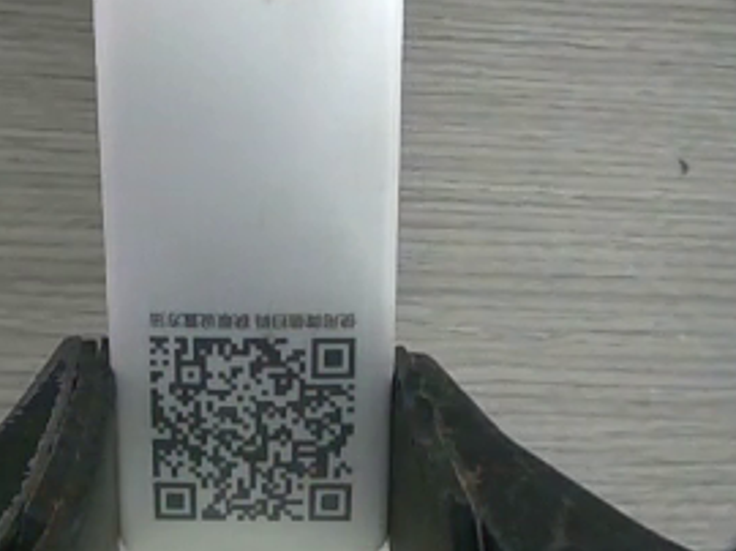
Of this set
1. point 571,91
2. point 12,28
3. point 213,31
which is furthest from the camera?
point 571,91

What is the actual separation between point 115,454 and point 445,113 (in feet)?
0.341

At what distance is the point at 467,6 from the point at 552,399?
0.081 meters

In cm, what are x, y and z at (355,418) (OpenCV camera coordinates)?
(-0.2, 1.7, 13.2)

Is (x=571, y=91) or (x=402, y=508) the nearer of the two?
(x=402, y=508)

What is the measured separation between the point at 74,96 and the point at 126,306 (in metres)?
0.077

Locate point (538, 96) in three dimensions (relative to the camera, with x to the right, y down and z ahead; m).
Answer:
(0.032, -0.034, 0.205)

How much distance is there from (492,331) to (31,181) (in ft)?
0.308

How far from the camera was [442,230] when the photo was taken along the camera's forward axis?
0.685 ft

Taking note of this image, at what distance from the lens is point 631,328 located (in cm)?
22.1

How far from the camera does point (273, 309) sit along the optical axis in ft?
0.418

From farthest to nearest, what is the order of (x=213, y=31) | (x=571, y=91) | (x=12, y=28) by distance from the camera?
(x=571, y=91)
(x=12, y=28)
(x=213, y=31)

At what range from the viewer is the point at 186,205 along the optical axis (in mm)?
123

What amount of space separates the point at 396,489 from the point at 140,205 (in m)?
0.044

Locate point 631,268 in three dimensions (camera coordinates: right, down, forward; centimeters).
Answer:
(5.2, -0.2, 21.8)

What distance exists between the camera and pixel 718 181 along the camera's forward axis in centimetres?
21.6

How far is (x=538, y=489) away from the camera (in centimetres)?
9.5

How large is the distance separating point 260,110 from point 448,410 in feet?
0.129

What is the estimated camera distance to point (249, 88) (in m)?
0.120

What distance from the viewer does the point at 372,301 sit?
128 mm

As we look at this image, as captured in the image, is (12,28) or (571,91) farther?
(571,91)

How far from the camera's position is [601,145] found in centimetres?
21.0

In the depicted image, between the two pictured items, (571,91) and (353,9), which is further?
(571,91)
